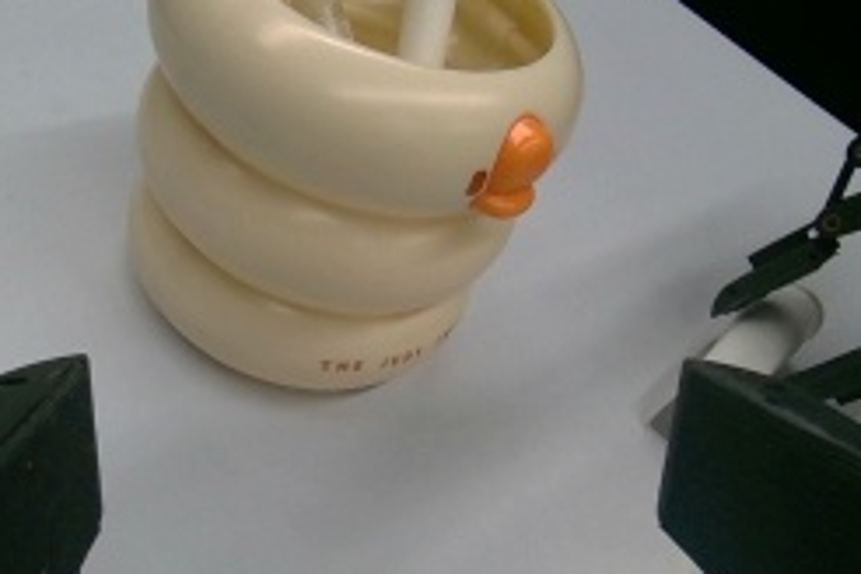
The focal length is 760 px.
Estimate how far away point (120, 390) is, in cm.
20.2
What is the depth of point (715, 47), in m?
0.47
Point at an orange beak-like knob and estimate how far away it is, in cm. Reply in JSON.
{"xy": [512, 166], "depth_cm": 15.6}
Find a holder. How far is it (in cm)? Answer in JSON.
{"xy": [344, 201], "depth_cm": 15.9}
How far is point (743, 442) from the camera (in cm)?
8.8
